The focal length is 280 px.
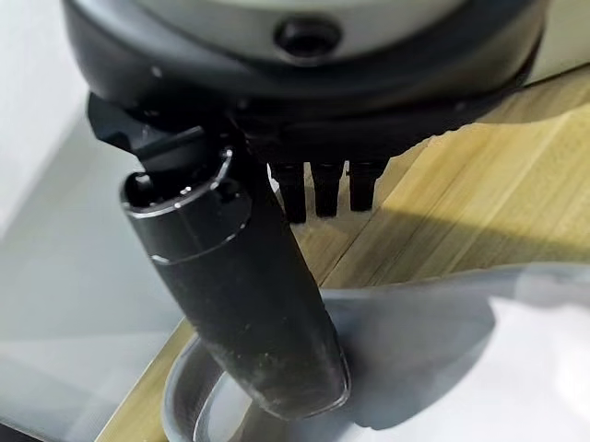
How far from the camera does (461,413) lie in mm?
107

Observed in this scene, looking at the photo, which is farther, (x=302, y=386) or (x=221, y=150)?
(x=302, y=386)

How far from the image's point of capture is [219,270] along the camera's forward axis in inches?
2.57

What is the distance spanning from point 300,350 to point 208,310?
0.033 m

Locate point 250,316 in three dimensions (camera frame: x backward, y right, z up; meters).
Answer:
(-0.074, -0.012, -0.023)

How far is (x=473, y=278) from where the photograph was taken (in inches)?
4.72

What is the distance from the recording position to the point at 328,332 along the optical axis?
0.312ft

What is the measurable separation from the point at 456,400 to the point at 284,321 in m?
0.086

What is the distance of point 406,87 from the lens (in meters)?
0.048

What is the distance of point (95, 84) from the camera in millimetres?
50

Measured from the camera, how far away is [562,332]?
95mm

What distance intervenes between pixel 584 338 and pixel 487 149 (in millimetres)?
101

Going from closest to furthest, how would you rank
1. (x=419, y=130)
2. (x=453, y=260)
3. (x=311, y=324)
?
(x=419, y=130) < (x=311, y=324) < (x=453, y=260)

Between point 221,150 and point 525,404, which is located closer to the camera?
point 221,150

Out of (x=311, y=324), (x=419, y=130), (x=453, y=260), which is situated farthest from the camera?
(x=453, y=260)

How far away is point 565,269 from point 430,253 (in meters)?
0.060

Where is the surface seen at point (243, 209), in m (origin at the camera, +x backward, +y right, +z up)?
(-0.063, -0.011, 0.005)

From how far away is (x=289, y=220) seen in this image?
0.141 m

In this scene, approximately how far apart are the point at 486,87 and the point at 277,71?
0.132 feet

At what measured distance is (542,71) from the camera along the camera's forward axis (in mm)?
131

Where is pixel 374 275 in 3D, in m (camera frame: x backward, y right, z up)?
(-0.179, 0.052, -0.030)
